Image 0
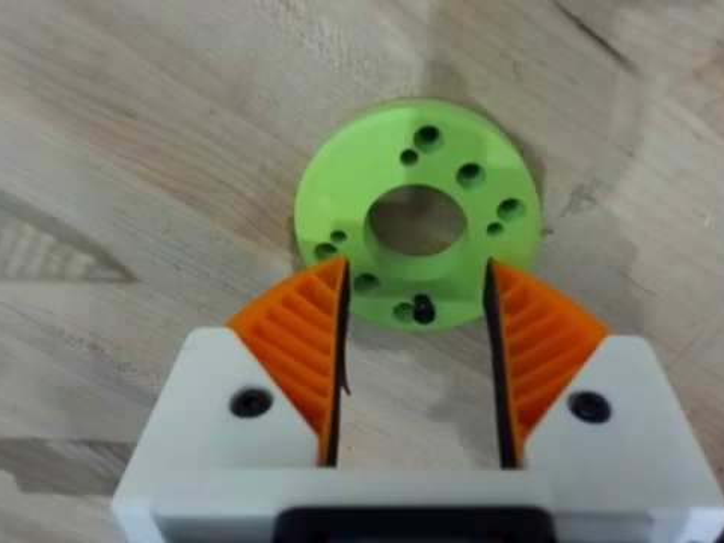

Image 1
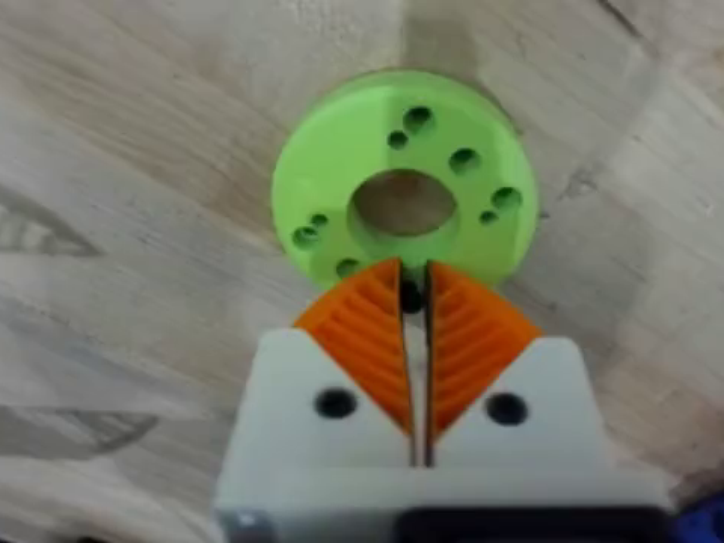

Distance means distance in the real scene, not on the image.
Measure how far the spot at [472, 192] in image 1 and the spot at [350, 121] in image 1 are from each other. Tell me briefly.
Roughly 0.047 meters.
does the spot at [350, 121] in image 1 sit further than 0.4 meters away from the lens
nope
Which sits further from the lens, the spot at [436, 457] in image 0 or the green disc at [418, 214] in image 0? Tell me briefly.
The farther one is the spot at [436, 457] in image 0.
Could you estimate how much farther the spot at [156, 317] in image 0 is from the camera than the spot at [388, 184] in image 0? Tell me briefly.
Roughly 0.066 meters farther from the camera.
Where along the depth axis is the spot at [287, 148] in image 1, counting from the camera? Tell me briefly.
Looks like 0.179 meters.
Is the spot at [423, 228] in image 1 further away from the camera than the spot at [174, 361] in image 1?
nope
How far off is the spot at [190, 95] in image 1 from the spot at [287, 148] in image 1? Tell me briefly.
Approximately 0.042 meters.
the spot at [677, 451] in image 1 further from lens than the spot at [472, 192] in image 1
yep
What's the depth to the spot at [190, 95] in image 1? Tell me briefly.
0.192 meters, roughly.
